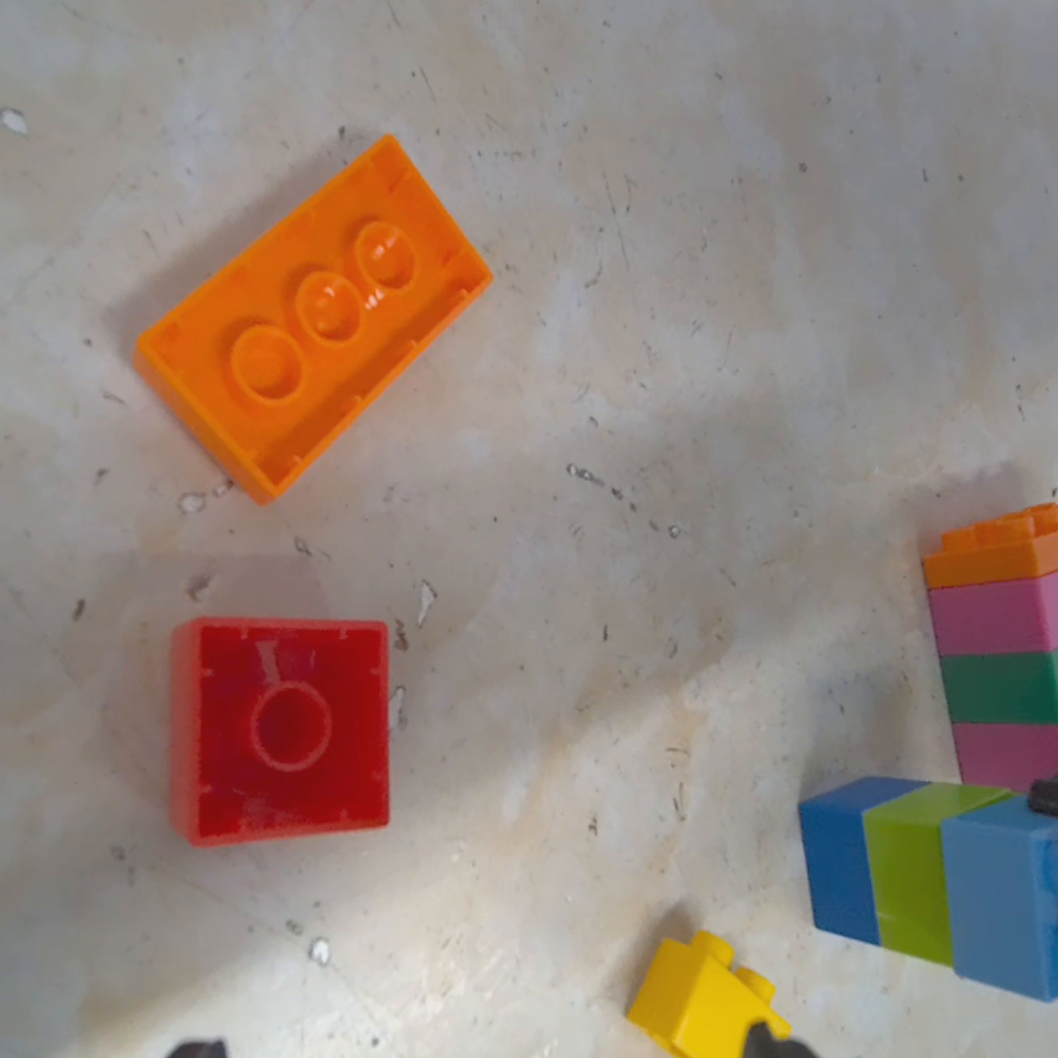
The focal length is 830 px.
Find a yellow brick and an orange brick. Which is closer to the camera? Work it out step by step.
Yellow brick: at (699, 1006), depth ≈ 17.5 cm
Orange brick: at (278, 351), depth ≈ 14.5 cm
Comparison: 14.5 < 17.5
Answer: orange brick
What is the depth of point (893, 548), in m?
0.24
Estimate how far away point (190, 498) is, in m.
0.14
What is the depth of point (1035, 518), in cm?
23.2
